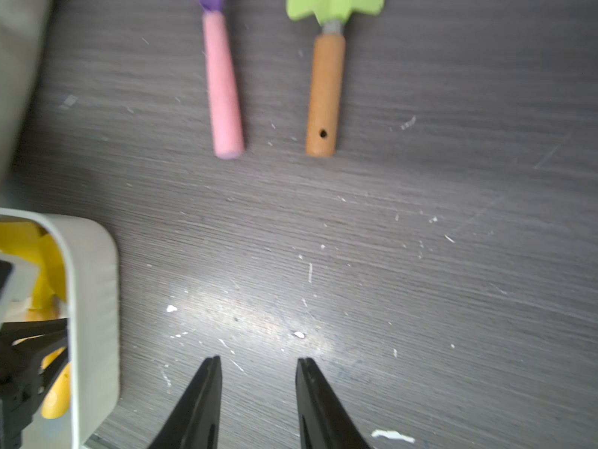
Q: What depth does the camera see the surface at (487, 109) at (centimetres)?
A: The depth is 20.0 centimetres.
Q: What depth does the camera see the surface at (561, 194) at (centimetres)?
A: The depth is 19.9 centimetres.
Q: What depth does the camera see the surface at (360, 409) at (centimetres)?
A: The depth is 23.6 centimetres.
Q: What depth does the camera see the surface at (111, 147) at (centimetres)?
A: The depth is 25.1 centimetres.
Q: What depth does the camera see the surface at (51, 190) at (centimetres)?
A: The depth is 26.9 centimetres.
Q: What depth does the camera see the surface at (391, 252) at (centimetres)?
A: The depth is 21.9 centimetres.
